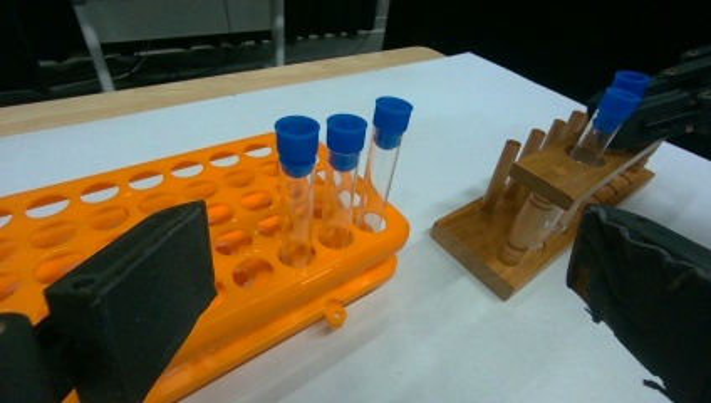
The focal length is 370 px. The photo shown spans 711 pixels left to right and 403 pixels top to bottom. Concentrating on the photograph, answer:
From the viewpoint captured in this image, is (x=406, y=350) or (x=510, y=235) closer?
(x=406, y=350)

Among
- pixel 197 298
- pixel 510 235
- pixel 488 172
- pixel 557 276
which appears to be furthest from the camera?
pixel 488 172

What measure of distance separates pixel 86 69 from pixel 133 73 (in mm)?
240

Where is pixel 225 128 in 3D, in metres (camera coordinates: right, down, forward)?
(-0.121, -0.069, 0.339)

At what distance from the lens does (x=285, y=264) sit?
0.171 meters

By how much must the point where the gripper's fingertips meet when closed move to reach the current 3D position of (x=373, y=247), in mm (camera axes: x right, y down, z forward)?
(-1, 16, 72)

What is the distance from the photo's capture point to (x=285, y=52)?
218.3cm

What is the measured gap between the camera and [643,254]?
62mm

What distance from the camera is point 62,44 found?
1.691m

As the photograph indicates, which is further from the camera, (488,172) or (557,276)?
(488,172)

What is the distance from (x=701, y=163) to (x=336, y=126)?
47.4 centimetres

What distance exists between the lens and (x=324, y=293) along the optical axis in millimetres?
185

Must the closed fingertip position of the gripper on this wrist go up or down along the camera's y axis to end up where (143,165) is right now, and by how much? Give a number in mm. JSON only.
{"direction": "up", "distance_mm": 29}

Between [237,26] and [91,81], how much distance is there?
28.14 inches

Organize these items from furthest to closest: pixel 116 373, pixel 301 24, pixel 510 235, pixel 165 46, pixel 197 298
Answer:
pixel 301 24 → pixel 165 46 → pixel 510 235 → pixel 197 298 → pixel 116 373

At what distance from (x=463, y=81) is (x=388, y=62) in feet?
0.437

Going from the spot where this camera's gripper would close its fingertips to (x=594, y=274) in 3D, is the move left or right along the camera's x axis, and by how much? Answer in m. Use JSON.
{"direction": "right", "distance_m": 0.039}

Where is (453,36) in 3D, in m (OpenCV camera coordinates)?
(0.338, -0.572, 1.251)

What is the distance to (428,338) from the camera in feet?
0.668

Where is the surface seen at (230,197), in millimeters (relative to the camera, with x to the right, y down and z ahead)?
(-68, -3, 199)

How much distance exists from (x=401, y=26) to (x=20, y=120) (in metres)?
1.365

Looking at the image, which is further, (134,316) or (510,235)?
(510,235)

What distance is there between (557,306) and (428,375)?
0.104 meters

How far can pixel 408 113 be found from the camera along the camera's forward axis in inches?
6.12

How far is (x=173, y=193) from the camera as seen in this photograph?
0.196 m

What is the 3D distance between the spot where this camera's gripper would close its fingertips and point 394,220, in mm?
88

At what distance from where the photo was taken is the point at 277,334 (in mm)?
173
